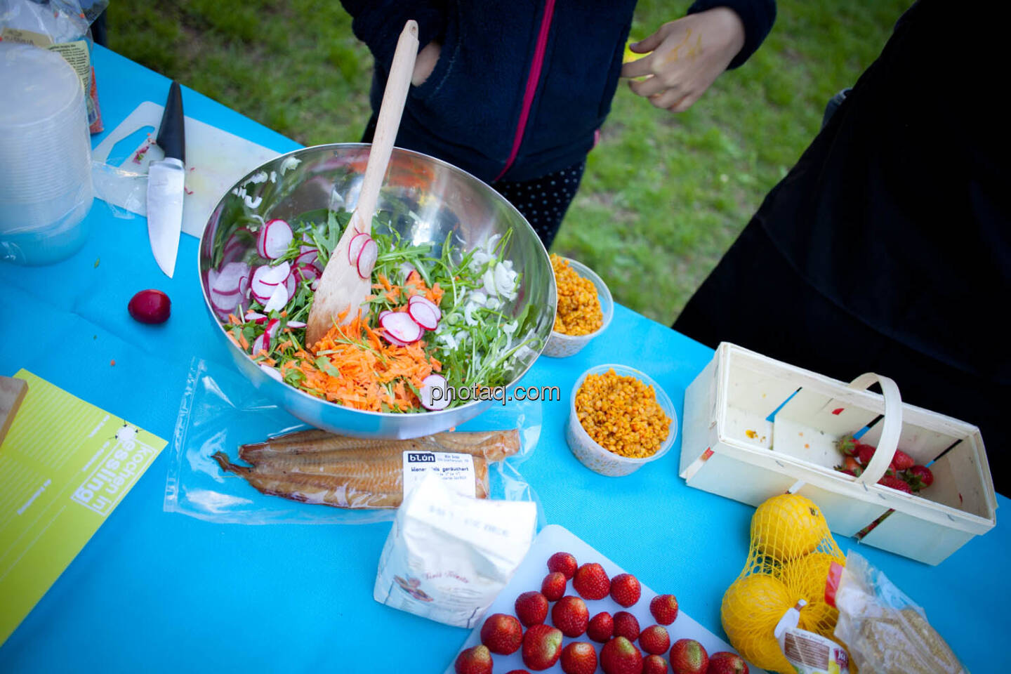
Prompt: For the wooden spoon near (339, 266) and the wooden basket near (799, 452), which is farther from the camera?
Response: the wooden basket

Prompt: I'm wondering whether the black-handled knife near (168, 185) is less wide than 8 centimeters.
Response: yes

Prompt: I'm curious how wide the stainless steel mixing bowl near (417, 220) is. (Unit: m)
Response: 0.319 meters

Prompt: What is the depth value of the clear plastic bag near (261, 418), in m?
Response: 0.618 meters

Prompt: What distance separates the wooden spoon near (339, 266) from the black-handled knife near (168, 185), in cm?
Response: 23.7 centimeters

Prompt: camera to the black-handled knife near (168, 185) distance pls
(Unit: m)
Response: 0.692 meters

